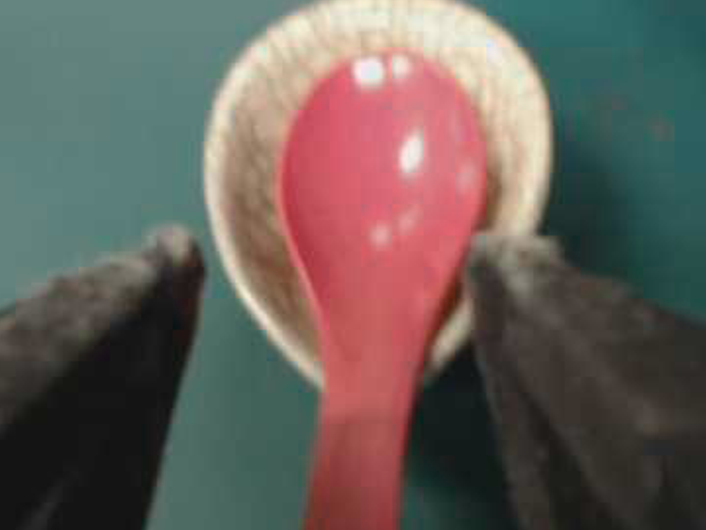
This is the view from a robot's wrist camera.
Where along the depth axis is the surface at (471, 426), counting from the camera (cm)? Digits only.
=> 22.6
The surface at (306, 368) is it farther from camera than the surface at (626, 144)?
=> no
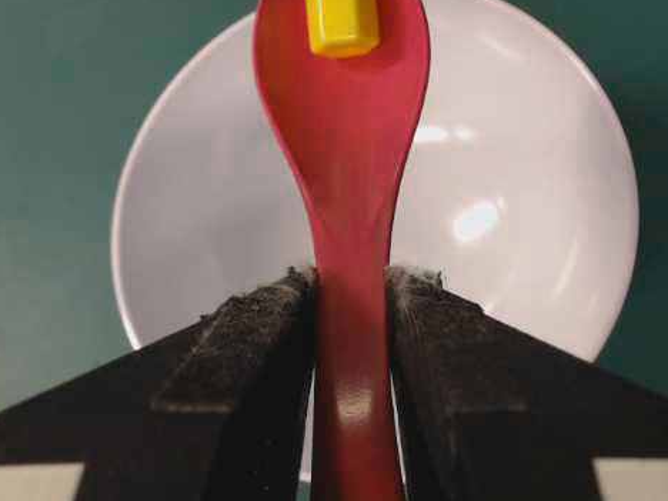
Where along the depth axis is the surface at (126, 186), counting from the camera (cm)? Digits only.
=> 27.5
The surface at (580, 354) is it farther from camera than the surface at (428, 169)?
=> no
